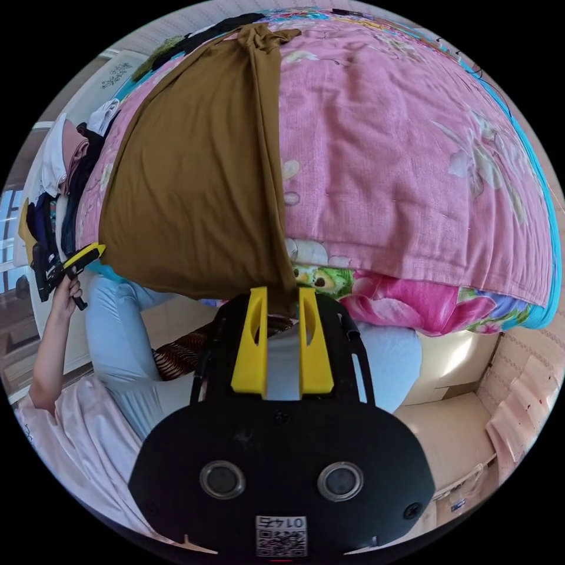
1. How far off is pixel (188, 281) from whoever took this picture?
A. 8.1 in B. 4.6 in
A
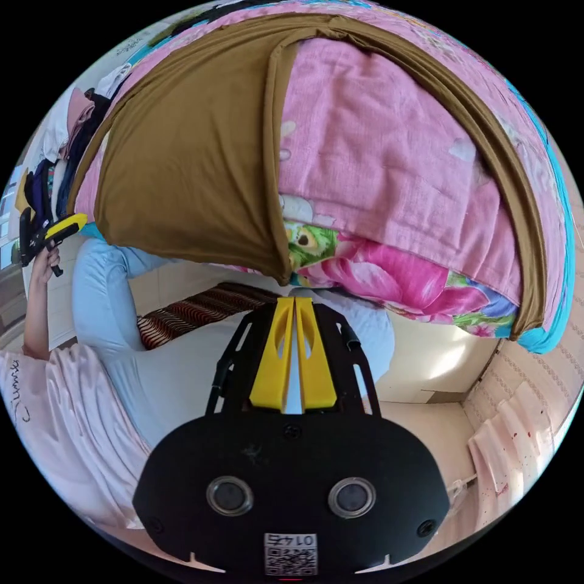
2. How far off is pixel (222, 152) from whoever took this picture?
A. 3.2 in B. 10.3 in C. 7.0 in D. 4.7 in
D
